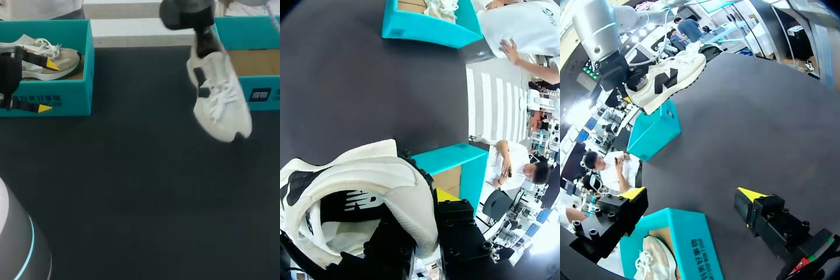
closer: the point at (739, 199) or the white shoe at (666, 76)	The point at (739, 199).
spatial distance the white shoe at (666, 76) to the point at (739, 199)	363 mm.
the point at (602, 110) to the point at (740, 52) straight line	6609 mm.
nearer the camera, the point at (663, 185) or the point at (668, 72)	The point at (668, 72).
